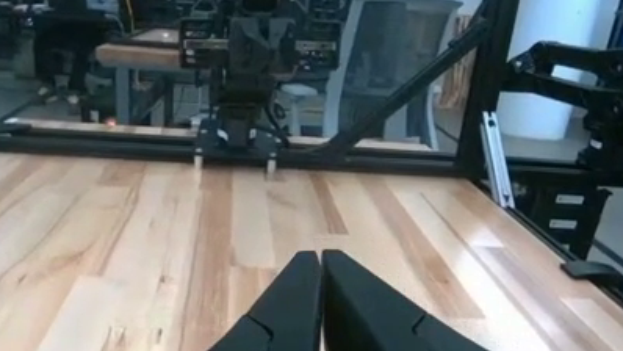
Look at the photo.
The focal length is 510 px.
lens-to-spot at pixel (x=475, y=270) distance: 0.530m
lens-to-spot at pixel (x=136, y=171) distance: 0.689m
lens-to-spot at pixel (x=542, y=221) distance: 0.858m
lens-to-spot at pixel (x=473, y=32) distance: 0.755m
